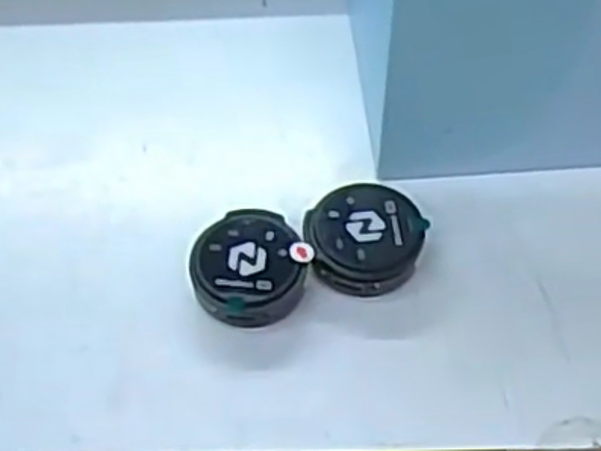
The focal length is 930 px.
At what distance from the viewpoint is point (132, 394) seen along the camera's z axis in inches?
9.05

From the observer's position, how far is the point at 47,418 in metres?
0.224

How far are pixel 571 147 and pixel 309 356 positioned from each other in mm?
96

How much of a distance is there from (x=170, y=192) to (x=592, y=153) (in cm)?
12.1

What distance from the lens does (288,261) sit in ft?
0.776

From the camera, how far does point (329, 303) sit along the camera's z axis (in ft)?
0.807

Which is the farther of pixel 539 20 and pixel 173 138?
pixel 173 138

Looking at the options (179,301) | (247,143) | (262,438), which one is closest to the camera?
(262,438)

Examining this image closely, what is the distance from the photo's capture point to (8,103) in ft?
0.940

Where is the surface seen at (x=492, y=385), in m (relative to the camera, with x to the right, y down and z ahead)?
(0.047, 0.039, 0.228)

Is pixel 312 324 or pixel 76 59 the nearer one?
pixel 312 324

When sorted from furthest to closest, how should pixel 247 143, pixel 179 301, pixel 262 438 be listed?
pixel 247 143 > pixel 179 301 > pixel 262 438

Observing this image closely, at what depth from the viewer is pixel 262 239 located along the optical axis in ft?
0.789

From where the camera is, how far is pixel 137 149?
27.6 centimetres

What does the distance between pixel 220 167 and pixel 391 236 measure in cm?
6.0

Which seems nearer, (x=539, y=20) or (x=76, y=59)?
(x=539, y=20)

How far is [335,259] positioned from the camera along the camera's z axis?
23.6cm

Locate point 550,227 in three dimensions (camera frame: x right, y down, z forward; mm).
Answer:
(68, 1, 257)

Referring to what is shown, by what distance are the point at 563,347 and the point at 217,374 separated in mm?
87

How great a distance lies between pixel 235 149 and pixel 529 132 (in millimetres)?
85

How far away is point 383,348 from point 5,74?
0.154 m

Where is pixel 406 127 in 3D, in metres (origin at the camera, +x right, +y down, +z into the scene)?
(0.028, -0.026, 0.250)

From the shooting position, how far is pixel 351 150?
276mm
